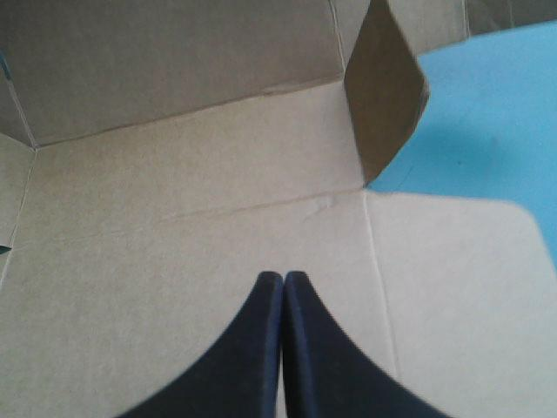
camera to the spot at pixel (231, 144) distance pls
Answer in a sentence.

From where the picture was taken, the spot at pixel (231, 144) is about 14.8 inches away.

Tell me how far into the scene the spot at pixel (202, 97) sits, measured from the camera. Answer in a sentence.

The distance from the camera to the spot at pixel (202, 97) is 16.2 inches.

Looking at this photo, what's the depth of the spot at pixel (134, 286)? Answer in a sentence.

Seen from the camera, the spot at pixel (134, 286) lies at a depth of 12.1 inches.

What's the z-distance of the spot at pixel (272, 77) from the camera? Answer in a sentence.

The spot at pixel (272, 77) appears at a camera distance of 16.1 inches.

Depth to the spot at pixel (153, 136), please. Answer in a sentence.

From the viewpoint of this photo, the spot at pixel (153, 136) is 15.5 inches away.

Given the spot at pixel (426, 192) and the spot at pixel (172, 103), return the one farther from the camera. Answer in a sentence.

Of the two, the spot at pixel (426, 192) and the spot at pixel (172, 103), the farther is the spot at pixel (172, 103).

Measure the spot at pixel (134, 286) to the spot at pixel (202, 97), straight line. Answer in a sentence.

distance from the spot at pixel (134, 286) to the spot at pixel (202, 97) is roughly 7.5 inches

